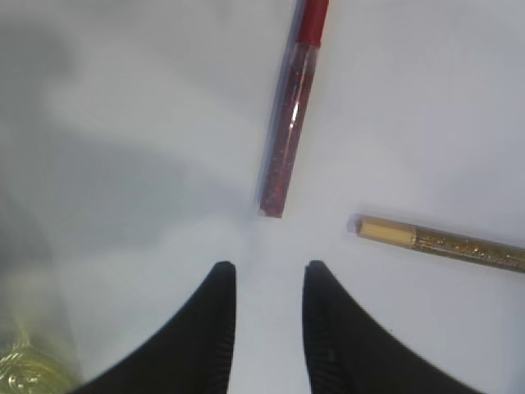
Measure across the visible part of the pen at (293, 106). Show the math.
Actual size ≈ 1.3 cm
Endpoints: (282, 105), (305, 109)
Apparent size = √((305 − 282)² + (109 − 105)²) = 23 px
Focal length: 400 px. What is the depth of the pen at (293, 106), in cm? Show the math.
Distance from the camera = focal length × actual size ÷ apparent size = 400 × 1.3 ÷ 23 = 22.6 cm
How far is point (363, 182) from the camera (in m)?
0.237
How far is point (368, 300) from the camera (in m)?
0.252
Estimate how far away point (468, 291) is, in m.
0.253
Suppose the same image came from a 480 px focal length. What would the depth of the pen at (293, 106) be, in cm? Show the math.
Distance from the camera = focal length × actual size ÷ apparent size = 480 × 1.3 ÷ 23 = 27.1 cm
